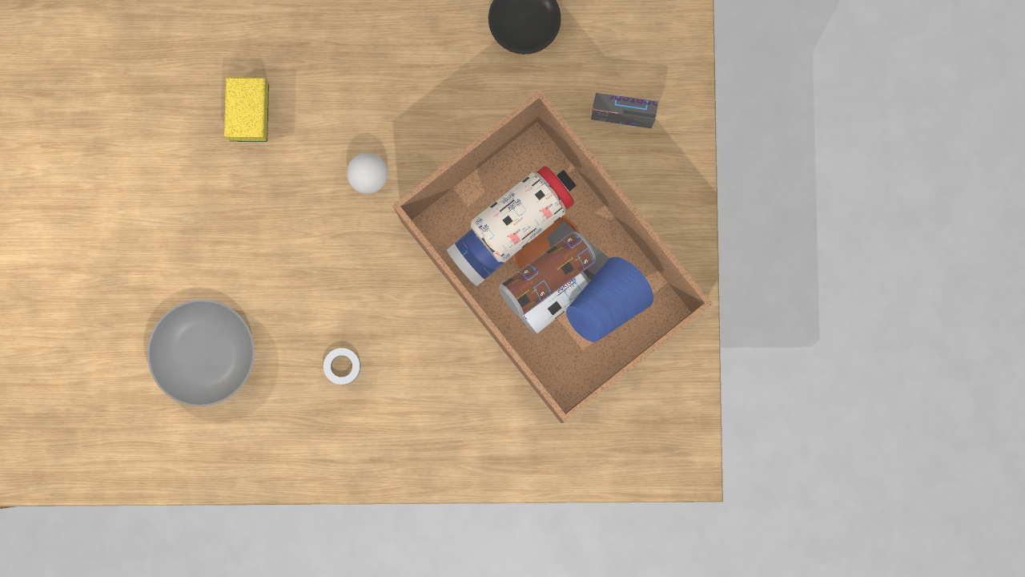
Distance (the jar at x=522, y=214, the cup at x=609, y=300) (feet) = 0.6
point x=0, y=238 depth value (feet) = 7.6
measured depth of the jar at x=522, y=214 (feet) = 7.1
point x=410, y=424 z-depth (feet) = 7.6
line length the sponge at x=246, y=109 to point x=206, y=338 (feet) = 1.1
